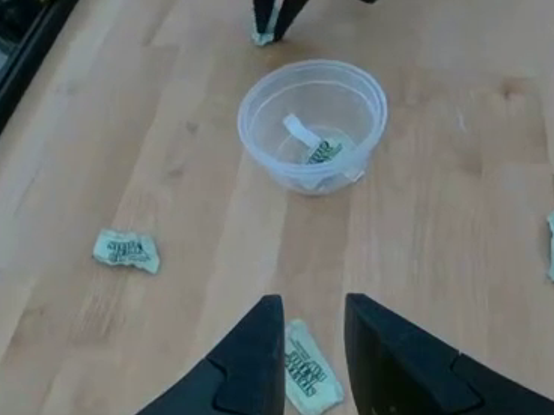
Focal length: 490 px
Input: If the green packet near (125, 248) were pushed a little toward the right edge of the frame, would it get farther from the centre?
Output: no
Input: After mirroring the image left-to-right, which would appear higher, the pale green sachet near (315, 391) or the green packet near (125, 248)?
Output: the green packet
Input: If the wrist camera were rolled a full turn about its viewing axis before the shot, which side of the pale green sachet near (315, 391) would the green packet near (125, 248) appear on, left or right?
Output: left
